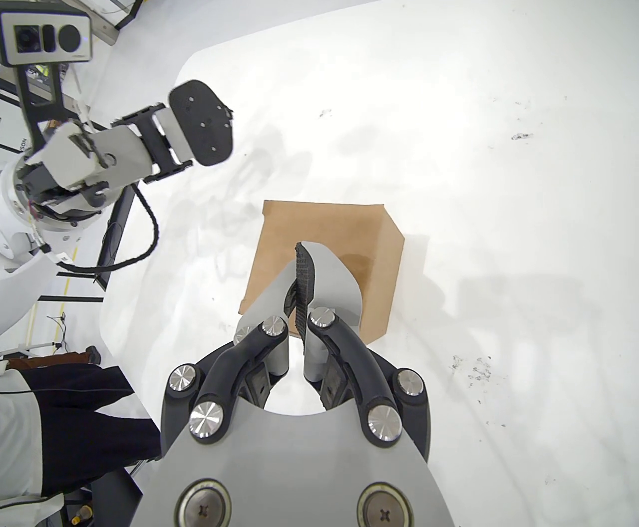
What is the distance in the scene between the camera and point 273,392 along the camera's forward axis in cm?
24.0

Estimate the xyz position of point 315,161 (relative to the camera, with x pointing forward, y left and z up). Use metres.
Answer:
(0.252, -0.014, 0.100)

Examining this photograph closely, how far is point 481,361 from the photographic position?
6.08 inches

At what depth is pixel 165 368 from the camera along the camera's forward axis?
0.34 m

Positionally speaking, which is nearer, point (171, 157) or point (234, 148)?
point (171, 157)

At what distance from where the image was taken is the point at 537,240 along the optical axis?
146 millimetres

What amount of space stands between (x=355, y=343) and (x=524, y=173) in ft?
0.59

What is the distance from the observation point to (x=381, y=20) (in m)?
0.23

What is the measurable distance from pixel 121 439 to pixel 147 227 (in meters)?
0.69

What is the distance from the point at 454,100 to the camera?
18.5cm

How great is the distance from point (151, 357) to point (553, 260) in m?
0.47

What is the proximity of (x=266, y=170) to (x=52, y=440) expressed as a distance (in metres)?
0.83

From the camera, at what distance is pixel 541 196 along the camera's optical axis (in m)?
0.15

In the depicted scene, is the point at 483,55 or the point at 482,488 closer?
the point at 482,488

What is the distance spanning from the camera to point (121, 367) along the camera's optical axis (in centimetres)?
41.0

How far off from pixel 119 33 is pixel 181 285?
14.242 feet

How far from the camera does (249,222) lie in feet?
0.96

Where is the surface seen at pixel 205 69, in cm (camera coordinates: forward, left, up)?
(39.4, 15.7, 31.5)

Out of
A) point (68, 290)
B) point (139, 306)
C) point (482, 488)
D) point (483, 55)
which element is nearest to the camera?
point (482, 488)

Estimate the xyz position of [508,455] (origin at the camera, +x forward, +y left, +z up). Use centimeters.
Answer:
(13.8, -13.3, -12.6)

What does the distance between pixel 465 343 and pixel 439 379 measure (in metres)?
0.03

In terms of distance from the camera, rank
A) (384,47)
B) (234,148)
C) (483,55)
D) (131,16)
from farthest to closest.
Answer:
(131,16) → (234,148) → (384,47) → (483,55)

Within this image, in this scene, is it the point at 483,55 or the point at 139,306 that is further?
the point at 139,306
